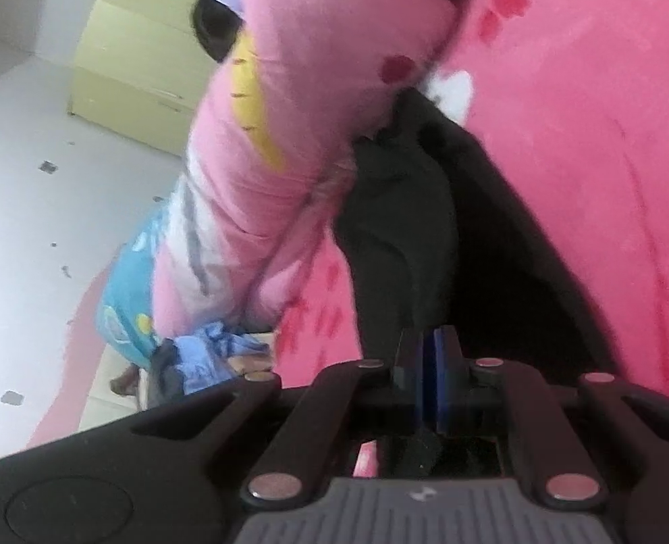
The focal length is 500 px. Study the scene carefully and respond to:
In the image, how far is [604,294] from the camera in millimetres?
213

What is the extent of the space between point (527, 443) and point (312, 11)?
1.885 ft

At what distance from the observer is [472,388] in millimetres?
96

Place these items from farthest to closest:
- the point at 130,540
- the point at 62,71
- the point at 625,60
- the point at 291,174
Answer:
the point at 62,71 > the point at 291,174 > the point at 625,60 > the point at 130,540

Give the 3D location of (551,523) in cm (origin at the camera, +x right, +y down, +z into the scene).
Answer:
(2.4, 3.0, 5.0)

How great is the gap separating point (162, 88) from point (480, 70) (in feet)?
6.973

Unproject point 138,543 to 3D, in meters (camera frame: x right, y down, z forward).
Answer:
(-0.024, 0.032, 0.050)

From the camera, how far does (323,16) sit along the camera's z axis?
53.6 centimetres

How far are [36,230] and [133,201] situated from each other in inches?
19.81

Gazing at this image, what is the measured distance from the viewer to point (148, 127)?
2368mm

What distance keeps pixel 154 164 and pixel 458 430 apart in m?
2.588

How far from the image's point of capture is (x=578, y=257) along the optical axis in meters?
0.242

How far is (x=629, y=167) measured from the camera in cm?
21.8

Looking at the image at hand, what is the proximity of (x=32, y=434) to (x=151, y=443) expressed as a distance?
173.1cm

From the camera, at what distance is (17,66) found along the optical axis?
2424 millimetres

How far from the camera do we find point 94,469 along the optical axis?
0.205ft

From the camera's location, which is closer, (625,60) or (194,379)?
(625,60)

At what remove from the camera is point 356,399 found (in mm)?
91

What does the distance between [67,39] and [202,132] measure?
8.477 ft

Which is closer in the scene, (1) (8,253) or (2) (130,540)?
(2) (130,540)

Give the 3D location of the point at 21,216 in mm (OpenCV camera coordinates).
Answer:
(-1388, -206, 1890)

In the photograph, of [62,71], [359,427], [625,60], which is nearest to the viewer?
[359,427]

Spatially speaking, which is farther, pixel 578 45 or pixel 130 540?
pixel 578 45
